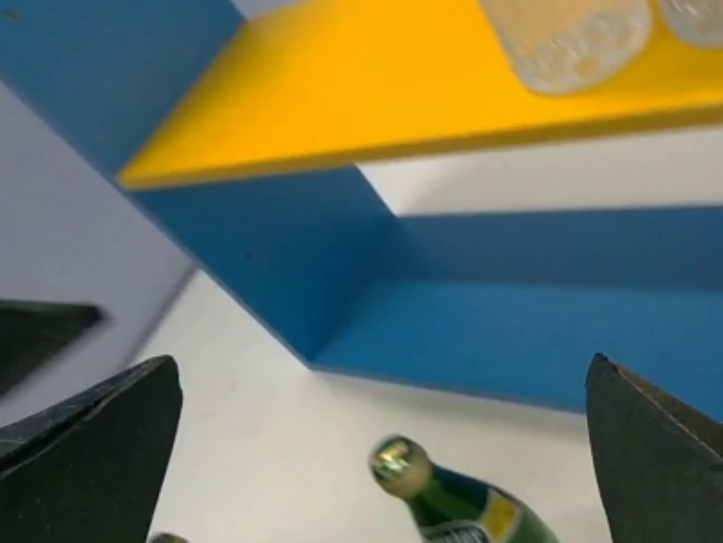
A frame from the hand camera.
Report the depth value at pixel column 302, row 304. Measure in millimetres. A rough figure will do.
~705 millimeters
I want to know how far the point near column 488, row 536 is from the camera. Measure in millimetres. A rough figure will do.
~371 millimeters
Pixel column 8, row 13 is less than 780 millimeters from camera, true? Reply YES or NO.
YES
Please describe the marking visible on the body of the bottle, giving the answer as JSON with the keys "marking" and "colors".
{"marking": "label", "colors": ["dark blue", "yellow", "white"]}
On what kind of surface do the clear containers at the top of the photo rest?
They rest on a flat yellow shelf.
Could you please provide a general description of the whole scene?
The photo shows a tilted view of a painted shelving unit above a pale surface, with clear containers on its upper level and a bottle with a gold-colored top below it. Dark gripper fingers extend into view from the lower left and lower right.
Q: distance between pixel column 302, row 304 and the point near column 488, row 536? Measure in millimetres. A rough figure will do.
~372 millimeters
